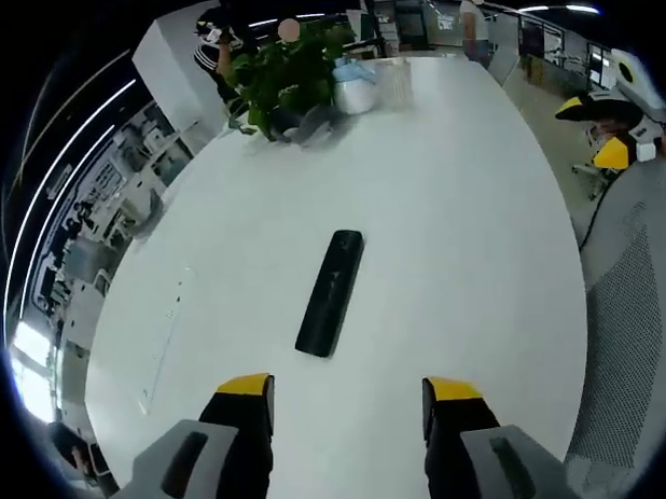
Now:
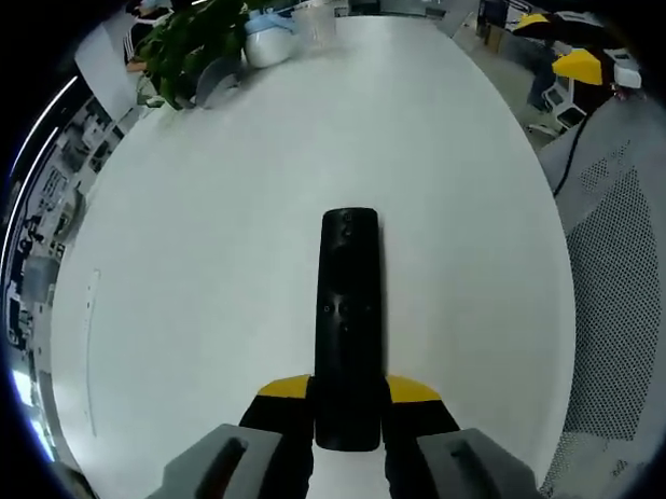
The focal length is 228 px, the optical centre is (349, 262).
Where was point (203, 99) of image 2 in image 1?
[302, 139]
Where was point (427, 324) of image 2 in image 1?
[491, 332]
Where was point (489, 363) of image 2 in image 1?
[526, 360]
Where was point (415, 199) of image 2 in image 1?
[486, 253]
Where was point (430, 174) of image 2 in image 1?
[495, 234]
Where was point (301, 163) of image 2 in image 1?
[408, 218]
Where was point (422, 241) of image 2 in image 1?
[490, 281]
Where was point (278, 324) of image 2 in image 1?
[399, 329]
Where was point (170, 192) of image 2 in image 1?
[286, 219]
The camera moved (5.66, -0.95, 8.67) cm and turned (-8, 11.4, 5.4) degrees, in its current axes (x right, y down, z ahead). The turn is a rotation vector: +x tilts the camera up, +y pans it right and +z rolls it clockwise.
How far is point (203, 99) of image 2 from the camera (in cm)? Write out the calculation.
In image 1: (302, 139)
Lens distortion: too large to triangulate
Depth ≈ 26.2 cm
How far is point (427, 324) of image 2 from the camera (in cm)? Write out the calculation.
In image 1: (491, 332)
Lens distortion: too large to triangulate
Depth ≈ 13.3 cm
